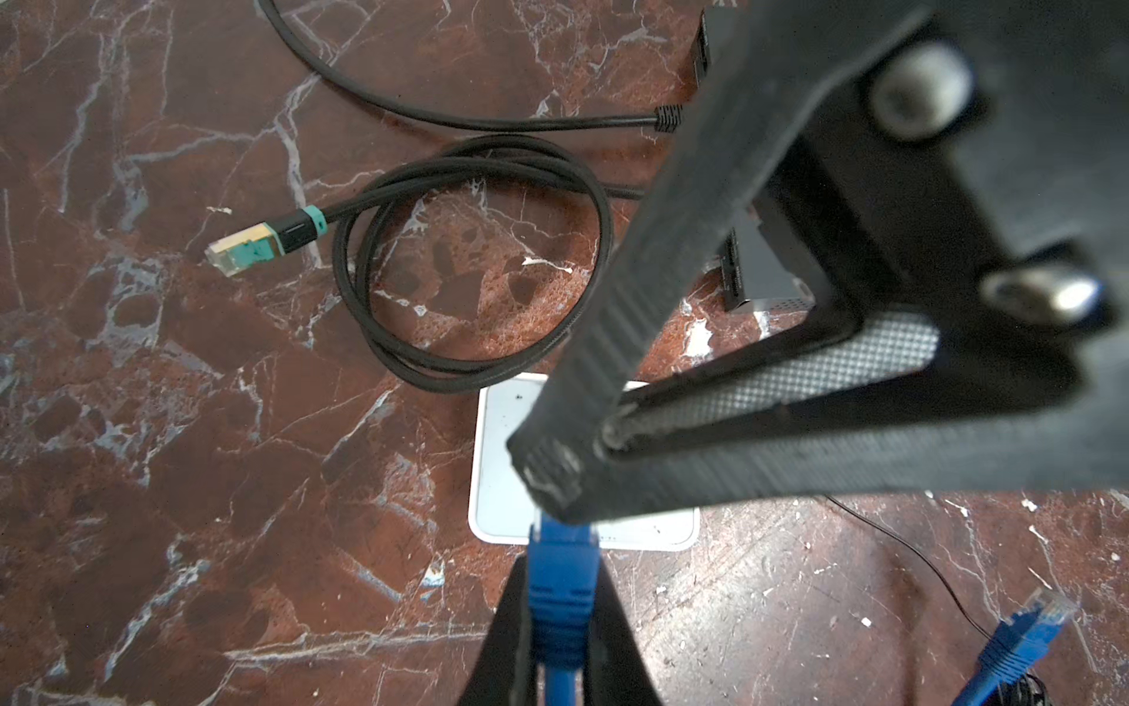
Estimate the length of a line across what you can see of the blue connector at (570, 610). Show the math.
Actual span: about 1.1 cm
Opposite edges: (530, 610), (592, 610)
Span in pixels = 592 - 530 = 62 px
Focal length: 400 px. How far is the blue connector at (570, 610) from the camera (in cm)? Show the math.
Depth = focal length * actual span / span in pixels = 400 * 1.1 / 62 = 7.1 cm
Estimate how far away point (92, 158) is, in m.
0.201
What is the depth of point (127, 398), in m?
0.186
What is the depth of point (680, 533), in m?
0.179
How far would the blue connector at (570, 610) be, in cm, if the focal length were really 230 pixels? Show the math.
Depth = focal length * actual span / span in pixels = 230 * 1.1 / 62 = 4.1 cm
